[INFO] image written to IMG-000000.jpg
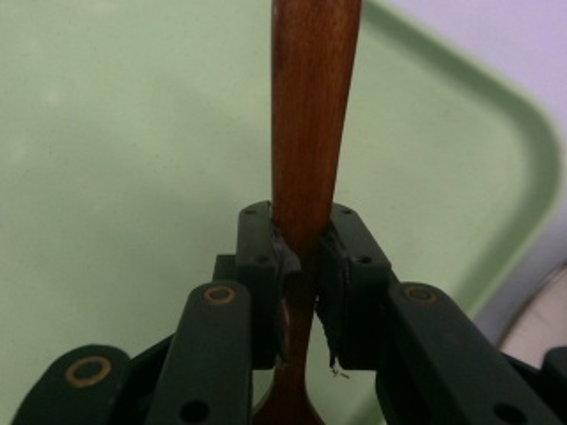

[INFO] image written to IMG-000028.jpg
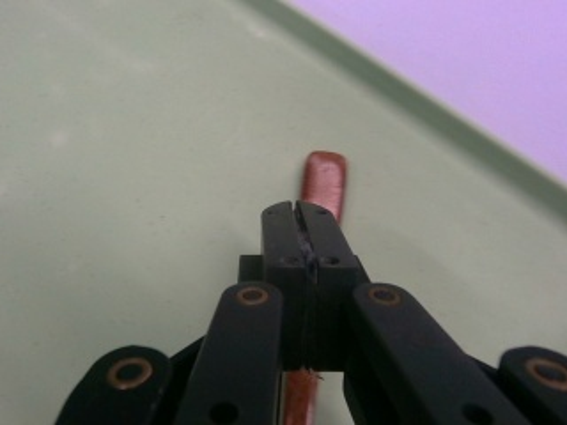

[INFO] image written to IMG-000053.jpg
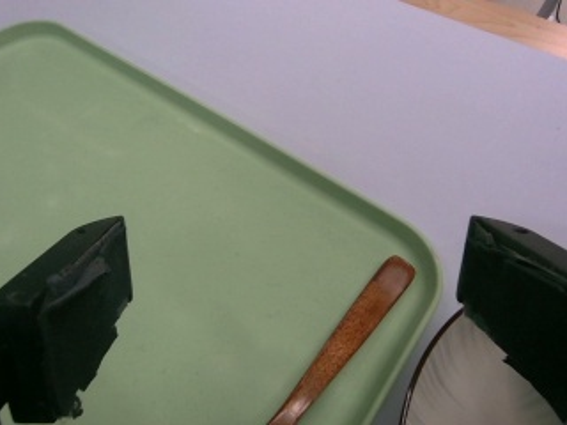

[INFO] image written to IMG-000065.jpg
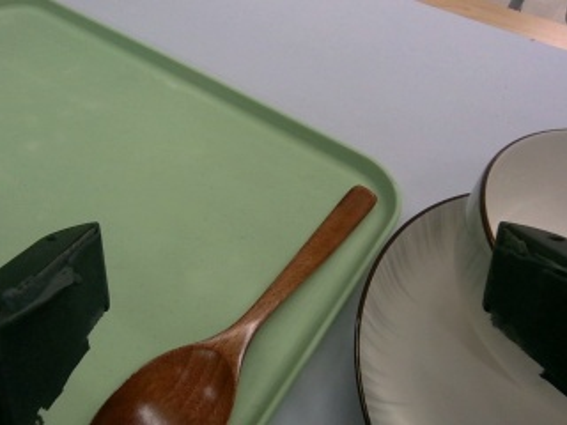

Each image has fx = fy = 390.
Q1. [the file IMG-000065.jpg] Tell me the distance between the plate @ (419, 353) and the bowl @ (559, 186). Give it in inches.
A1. About 3.7 inches.

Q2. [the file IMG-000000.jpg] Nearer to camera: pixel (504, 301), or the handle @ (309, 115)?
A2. It looks like the handle @ (309, 115) is nearer.

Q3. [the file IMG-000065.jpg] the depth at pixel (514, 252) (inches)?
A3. Estimated at 3.3 inches.

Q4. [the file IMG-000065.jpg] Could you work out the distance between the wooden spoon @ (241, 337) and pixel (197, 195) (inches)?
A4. roughly 3.4 inches

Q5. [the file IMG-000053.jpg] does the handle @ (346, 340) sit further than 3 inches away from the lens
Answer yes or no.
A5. Yes

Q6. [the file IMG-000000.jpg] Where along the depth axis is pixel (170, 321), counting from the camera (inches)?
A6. Around 6.7 inches.

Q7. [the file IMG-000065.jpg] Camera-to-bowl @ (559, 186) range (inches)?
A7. Around 6.8 inches.

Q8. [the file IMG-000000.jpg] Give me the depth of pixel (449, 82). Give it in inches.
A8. It's about 6.2 inches away.

